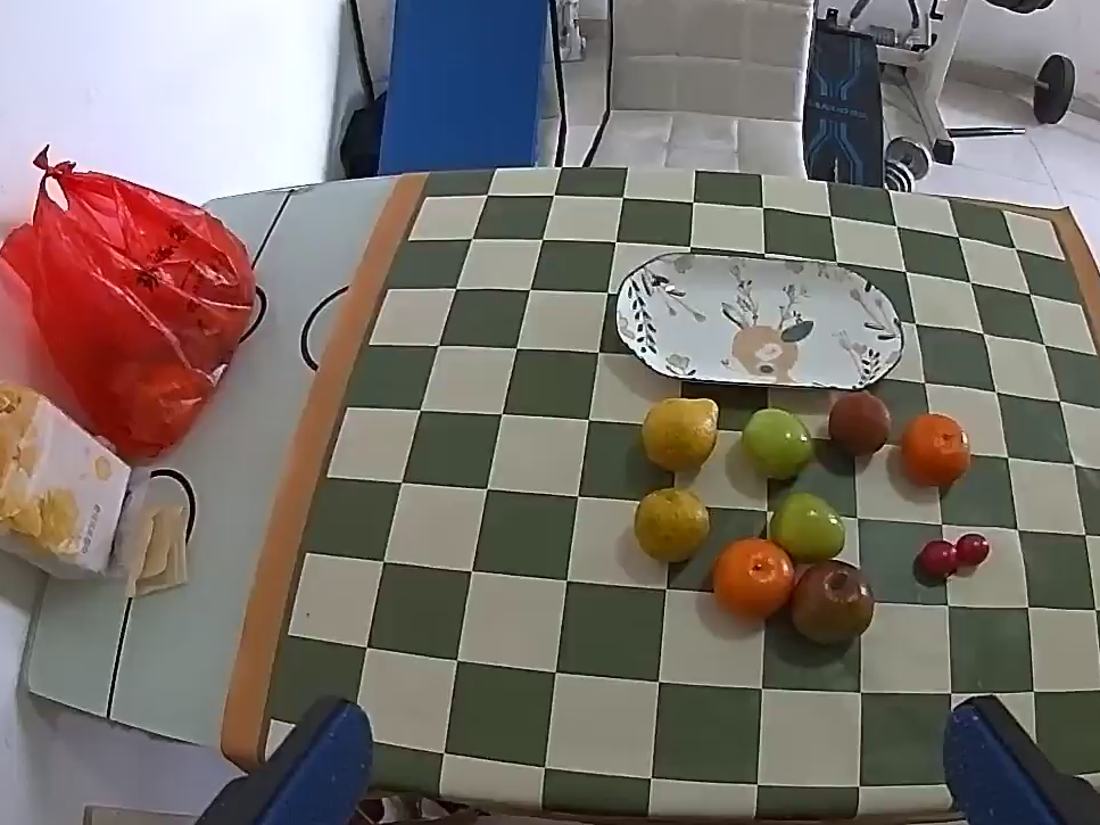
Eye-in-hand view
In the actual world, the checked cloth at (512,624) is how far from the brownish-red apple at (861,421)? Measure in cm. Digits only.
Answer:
32.6
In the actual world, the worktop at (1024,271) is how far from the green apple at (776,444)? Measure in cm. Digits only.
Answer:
42.9
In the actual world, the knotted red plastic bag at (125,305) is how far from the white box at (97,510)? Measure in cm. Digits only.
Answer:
19.7
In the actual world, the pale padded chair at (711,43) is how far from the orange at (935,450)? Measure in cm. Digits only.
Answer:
102.2
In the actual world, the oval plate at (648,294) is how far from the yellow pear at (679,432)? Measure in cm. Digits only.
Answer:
17.6
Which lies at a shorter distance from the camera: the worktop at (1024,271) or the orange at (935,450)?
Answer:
orange
